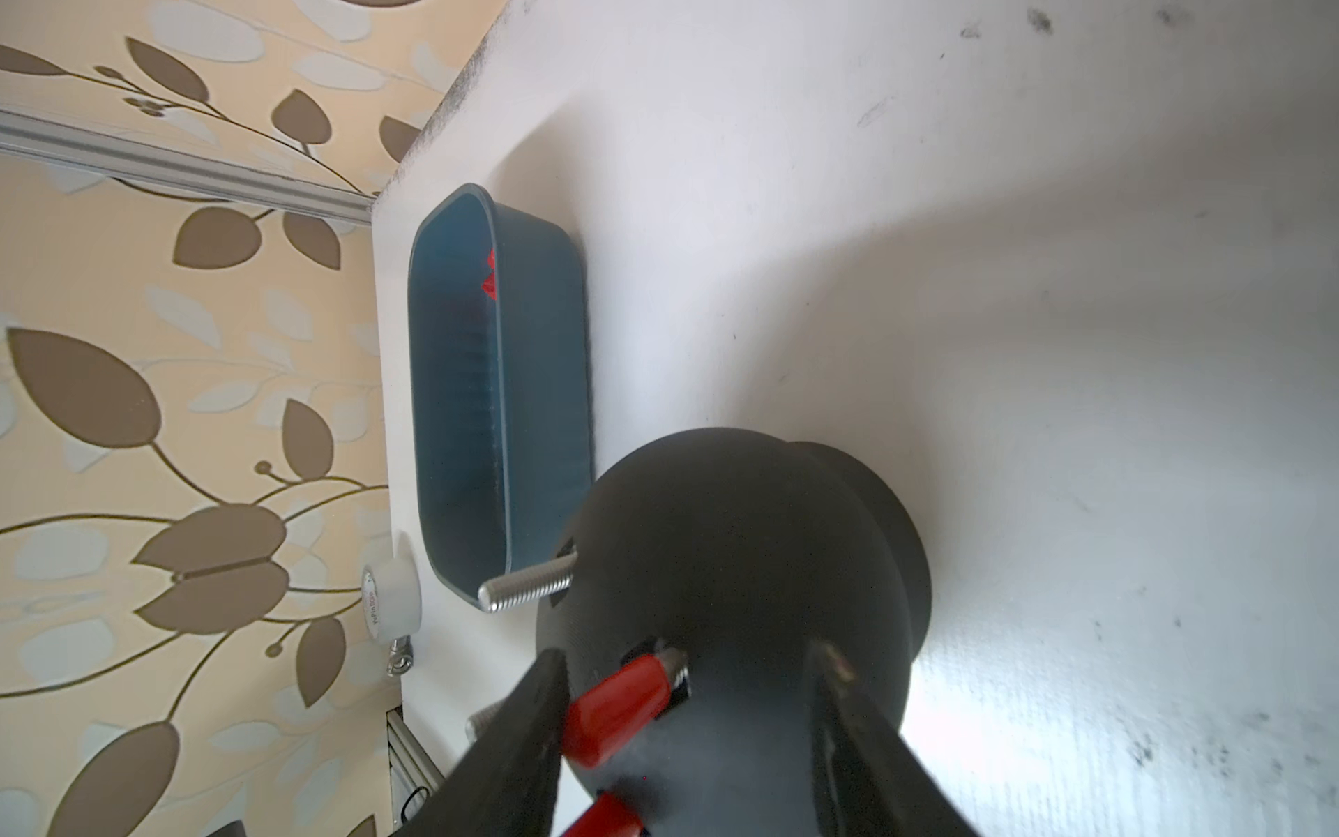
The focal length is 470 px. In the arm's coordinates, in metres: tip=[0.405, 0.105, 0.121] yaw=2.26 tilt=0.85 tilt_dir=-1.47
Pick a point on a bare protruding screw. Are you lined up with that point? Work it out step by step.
Bare protruding screw: pixel (541, 579)
Spot straight below the gripper: (739, 642)
Gap right in the image ≈ -0.054 m
Gap up in the image ≈ 0.005 m
Image right, in the arm's axes = (cos(yaw), sin(yaw)) = (cos(2.26), sin(2.26)) = (-0.636, 0.772)
Image up, in the arm's axes = (-sin(yaw), cos(yaw)) = (-0.772, -0.636)
Move = gap right * image right + gap up * image up = -0.054 * (-0.636, 0.772) + 0.005 * (-0.772, -0.636) = (0.030, -0.045) m
Target = tip + move = (0.405, 0.105) + (0.030, -0.045) = (0.435, 0.060) m
Distance to move = sqrt(0.030^2 + (-0.045)^2) = 0.054 m
Lined up (within 0.02 m)? 0.054 >= 0.02, so no
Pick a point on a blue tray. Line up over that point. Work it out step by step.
Blue tray: pixel (518, 335)
Spot straight below the gripper: (739, 642)
Gap right in the image ≈ -0.195 m
Gap up in the image ≈ 0.086 m
Image right, in the arm's axes = (cos(yaw), sin(yaw)) = (cos(2.26), sin(2.26)) = (-0.636, 0.772)
Image up, in the arm's axes = (-sin(yaw), cos(yaw)) = (-0.772, -0.636)
Move = gap right * image right + gap up * image up = -0.195 * (-0.636, 0.772) + 0.086 * (-0.772, -0.636) = (0.058, -0.205) m
Target = tip + move = (0.405, 0.105) + (0.058, -0.205) = (0.463, -0.100) m
Distance to move = sqrt(0.058^2 + (-0.205)^2) = 0.213 m
Lined up to begin with (within 0.02 m)? 0.213 >= 0.02, so no
